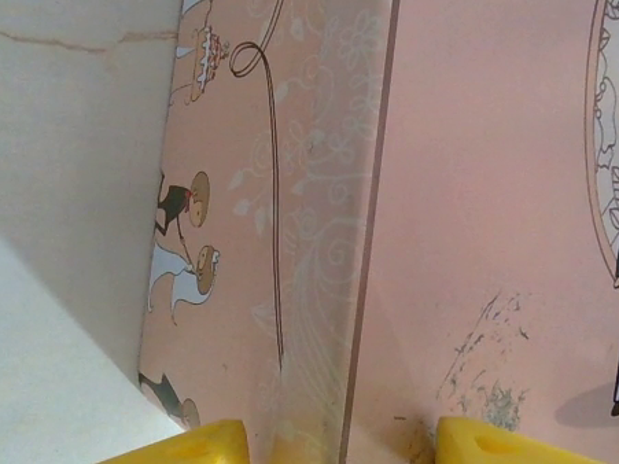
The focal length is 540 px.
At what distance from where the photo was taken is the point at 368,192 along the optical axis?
0.080 m

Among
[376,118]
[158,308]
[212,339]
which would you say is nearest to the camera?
[376,118]

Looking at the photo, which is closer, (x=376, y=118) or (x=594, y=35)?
(x=376, y=118)

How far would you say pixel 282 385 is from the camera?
0.089 meters

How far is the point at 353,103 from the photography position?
0.083 m

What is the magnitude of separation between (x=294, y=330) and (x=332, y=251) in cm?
1.6

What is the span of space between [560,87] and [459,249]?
0.045 metres

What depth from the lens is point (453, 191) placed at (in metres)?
0.091

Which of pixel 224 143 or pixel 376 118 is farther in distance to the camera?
pixel 224 143

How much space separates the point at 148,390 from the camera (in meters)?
0.138

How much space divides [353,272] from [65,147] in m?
0.088

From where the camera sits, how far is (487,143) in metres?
0.096

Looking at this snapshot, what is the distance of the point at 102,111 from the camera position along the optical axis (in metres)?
0.138

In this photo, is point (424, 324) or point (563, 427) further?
point (563, 427)

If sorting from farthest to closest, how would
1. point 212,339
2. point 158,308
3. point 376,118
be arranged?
point 158,308 → point 212,339 → point 376,118

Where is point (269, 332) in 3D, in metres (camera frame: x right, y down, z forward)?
(-0.007, 0.018, 0.095)

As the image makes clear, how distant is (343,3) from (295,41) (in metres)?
0.013

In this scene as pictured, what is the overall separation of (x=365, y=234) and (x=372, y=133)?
1.5 cm

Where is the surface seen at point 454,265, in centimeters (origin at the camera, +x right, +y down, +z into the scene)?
(2.5, 0.6, 9.1)

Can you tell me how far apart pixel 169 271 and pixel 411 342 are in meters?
0.071

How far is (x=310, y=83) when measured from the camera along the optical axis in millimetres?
93

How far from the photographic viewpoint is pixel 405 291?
0.277ft

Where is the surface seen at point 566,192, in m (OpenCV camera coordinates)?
(0.054, -0.008, 0.112)
